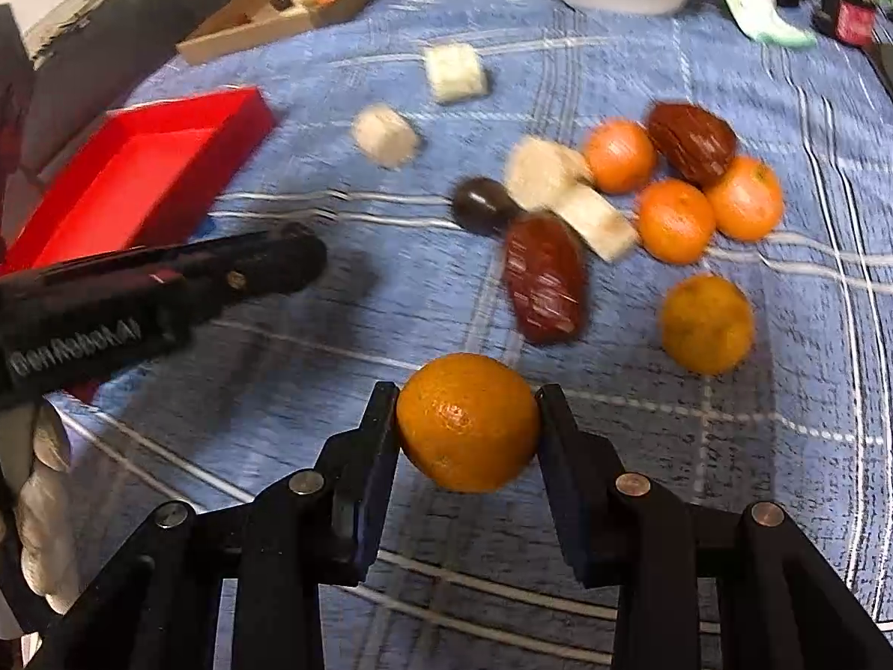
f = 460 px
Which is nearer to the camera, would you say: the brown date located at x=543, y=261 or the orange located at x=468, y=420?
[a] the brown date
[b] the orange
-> b
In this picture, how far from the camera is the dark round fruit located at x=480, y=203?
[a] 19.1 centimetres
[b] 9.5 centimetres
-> a
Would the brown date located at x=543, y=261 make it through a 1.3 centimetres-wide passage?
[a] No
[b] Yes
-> a
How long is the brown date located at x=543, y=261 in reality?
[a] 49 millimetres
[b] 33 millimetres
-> a
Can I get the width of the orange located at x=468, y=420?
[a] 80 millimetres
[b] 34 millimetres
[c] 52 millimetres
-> b
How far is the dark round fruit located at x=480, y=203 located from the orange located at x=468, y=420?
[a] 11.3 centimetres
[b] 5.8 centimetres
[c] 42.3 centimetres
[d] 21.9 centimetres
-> a
